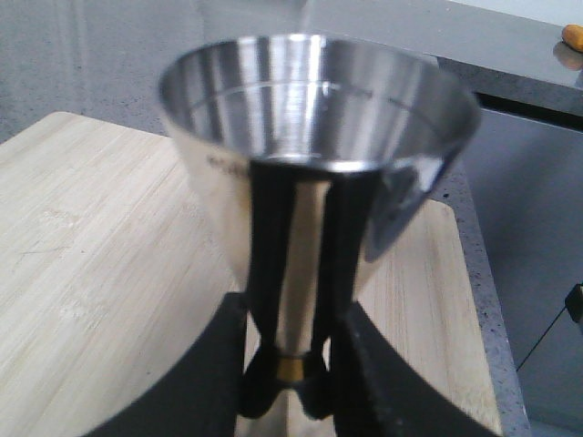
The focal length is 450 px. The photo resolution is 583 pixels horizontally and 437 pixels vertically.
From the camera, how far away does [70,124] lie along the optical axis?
0.326 metres

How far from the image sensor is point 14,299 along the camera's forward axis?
19.5cm

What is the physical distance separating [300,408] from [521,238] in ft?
2.613

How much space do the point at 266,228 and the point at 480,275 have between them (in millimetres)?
248

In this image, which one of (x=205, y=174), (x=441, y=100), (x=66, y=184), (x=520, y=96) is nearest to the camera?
(x=205, y=174)

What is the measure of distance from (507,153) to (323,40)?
717mm

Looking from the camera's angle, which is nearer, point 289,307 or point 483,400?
point 289,307

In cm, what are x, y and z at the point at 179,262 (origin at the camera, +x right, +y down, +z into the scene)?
(-5.7, 3.2, 23.0)

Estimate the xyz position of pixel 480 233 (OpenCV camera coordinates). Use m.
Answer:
(0.134, 0.023, 0.322)

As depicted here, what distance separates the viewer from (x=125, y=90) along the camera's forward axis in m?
0.396

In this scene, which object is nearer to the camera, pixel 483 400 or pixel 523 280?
pixel 483 400

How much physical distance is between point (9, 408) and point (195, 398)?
128mm

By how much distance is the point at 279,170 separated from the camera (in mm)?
63

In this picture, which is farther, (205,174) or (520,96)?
(520,96)

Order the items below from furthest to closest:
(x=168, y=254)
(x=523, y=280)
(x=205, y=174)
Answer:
1. (x=523, y=280)
2. (x=168, y=254)
3. (x=205, y=174)

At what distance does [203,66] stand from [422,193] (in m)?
0.059

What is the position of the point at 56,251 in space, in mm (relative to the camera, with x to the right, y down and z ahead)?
(-115, 25, 222)

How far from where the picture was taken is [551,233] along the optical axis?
0.785m

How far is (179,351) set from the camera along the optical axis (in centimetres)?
18.8

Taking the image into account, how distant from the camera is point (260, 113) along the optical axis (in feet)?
0.387

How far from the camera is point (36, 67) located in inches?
15.74

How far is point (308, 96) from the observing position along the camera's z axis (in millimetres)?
120

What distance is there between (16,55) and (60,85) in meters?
0.075
